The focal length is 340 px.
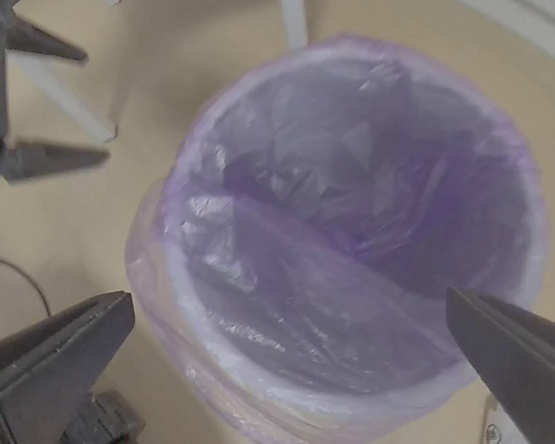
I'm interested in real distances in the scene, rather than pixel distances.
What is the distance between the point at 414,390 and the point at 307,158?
186mm

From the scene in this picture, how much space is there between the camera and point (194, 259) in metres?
0.209

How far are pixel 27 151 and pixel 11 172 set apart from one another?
1.5cm

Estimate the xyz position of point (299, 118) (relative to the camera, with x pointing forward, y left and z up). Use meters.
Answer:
(0.258, -0.017, 0.079)

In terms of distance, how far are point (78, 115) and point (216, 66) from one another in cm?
23.6

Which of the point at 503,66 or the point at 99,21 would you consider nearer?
the point at 503,66

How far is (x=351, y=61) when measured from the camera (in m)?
0.224

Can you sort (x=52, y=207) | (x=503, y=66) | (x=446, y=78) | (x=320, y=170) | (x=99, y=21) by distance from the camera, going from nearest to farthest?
(x=446, y=78)
(x=320, y=170)
(x=503, y=66)
(x=52, y=207)
(x=99, y=21)

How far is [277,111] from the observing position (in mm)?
250

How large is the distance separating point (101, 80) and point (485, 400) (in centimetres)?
76.2

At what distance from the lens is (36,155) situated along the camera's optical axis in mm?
170

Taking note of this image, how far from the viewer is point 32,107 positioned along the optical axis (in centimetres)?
57.7

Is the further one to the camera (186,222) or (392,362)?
(186,222)

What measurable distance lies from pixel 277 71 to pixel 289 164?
81 mm

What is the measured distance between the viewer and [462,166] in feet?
0.729

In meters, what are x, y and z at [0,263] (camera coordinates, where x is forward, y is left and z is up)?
(0.492, 0.455, -0.095)

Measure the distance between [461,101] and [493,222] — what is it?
82mm

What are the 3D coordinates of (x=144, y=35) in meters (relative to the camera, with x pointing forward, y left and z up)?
(0.577, 0.267, 0.351)

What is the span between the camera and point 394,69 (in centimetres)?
21.8

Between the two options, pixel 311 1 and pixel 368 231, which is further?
pixel 311 1

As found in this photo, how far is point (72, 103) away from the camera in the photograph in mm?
422

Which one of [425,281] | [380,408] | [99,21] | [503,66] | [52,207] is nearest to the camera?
[380,408]

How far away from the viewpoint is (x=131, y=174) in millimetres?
499
